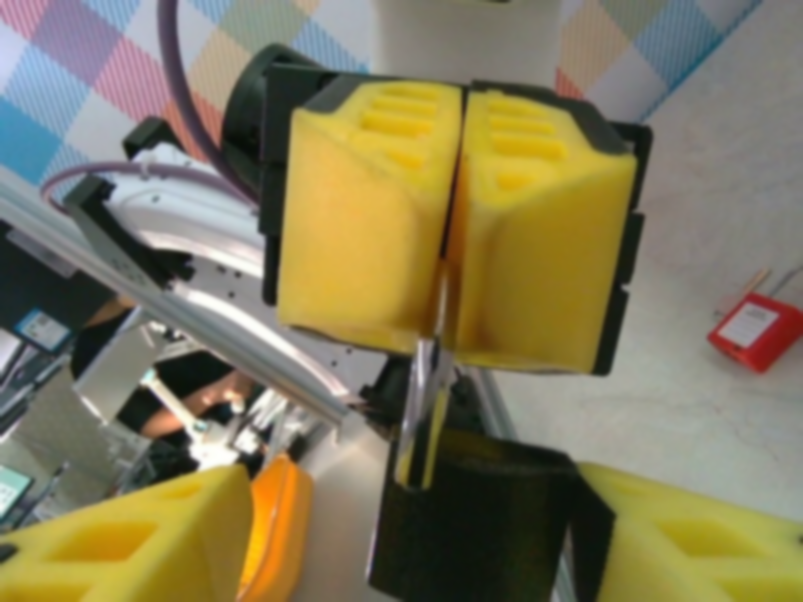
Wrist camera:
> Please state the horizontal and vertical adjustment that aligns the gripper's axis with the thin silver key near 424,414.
Right: 0.1 in and up: 1.2 in
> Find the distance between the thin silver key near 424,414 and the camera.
2.6 in
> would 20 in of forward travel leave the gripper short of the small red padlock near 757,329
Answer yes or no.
No
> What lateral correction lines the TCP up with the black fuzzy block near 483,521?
Right: 0.5 in
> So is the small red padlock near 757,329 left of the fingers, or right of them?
Right
